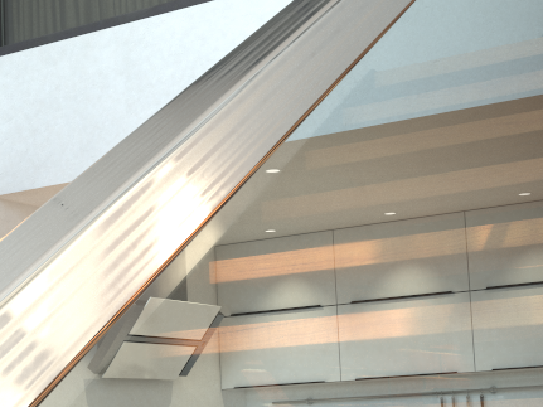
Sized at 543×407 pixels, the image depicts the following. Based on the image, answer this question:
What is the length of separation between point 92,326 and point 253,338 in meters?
0.09

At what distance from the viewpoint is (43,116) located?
18.0 feet

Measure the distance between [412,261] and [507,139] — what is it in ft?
0.55

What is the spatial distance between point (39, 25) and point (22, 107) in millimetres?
422

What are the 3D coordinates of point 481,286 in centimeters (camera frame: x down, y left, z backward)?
(4, -10, -53)

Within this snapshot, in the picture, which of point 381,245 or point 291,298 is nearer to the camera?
point 291,298

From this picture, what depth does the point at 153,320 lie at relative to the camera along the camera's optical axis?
0.29m

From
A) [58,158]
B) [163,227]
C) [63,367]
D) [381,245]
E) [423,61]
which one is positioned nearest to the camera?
[63,367]

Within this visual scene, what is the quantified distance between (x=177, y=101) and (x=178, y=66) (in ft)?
15.9

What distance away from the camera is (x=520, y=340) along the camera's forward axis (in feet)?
1.87

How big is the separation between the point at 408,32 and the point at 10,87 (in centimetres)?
534

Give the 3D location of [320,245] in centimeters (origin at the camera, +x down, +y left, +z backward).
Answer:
(1, -2, -38)

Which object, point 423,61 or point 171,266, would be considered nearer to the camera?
point 171,266

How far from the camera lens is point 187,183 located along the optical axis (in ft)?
0.97

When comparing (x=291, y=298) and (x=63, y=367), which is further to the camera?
(x=291, y=298)

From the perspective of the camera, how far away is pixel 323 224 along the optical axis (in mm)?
383

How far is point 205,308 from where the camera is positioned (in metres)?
0.31

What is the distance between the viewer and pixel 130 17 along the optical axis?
5347mm

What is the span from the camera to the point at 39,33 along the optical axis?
564cm

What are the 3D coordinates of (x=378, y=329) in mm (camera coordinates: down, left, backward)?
(47, -40, -411)

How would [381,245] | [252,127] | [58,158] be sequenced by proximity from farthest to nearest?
[58,158] > [381,245] > [252,127]

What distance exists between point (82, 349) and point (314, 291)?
13 centimetres

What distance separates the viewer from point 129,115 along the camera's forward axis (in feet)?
17.2
